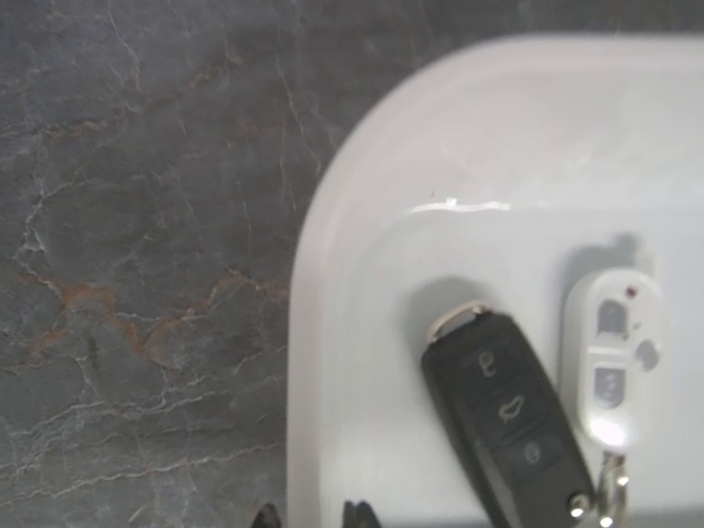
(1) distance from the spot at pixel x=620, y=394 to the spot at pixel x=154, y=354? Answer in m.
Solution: 0.148
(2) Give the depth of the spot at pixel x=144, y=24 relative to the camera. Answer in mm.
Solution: 140
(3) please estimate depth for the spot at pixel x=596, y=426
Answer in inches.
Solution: 5.5
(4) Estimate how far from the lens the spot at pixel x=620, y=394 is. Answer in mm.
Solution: 140
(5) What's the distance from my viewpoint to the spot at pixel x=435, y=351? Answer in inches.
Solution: 5.2
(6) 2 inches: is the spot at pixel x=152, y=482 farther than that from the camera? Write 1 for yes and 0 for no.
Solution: 1
